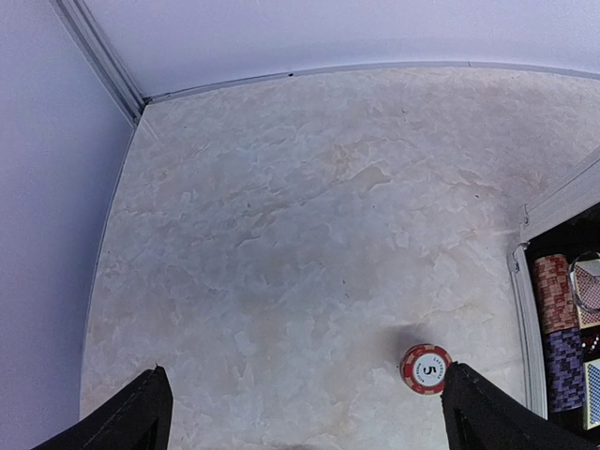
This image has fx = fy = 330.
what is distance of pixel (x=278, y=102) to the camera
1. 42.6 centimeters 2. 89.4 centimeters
1
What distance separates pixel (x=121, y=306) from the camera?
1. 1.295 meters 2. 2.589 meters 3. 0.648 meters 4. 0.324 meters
4
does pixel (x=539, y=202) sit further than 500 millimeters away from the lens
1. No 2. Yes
1
